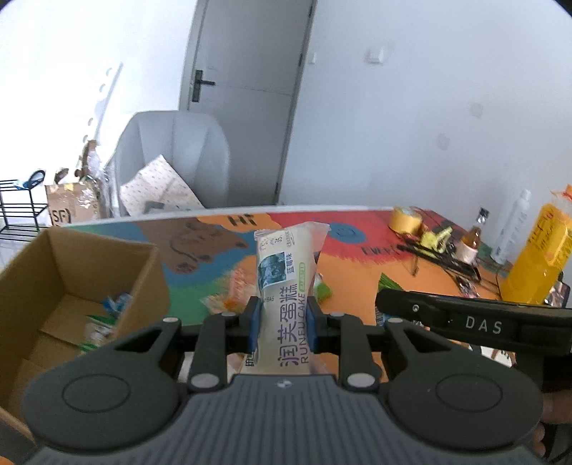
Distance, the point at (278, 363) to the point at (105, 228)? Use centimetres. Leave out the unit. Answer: 45.4
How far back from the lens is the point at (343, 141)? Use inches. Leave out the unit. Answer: 56.2
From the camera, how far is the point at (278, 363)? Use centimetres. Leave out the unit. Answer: 12.0
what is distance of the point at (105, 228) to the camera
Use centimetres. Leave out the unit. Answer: 41.9
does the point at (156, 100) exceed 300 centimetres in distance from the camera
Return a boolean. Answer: false
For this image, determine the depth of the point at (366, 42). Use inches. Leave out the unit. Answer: 44.1
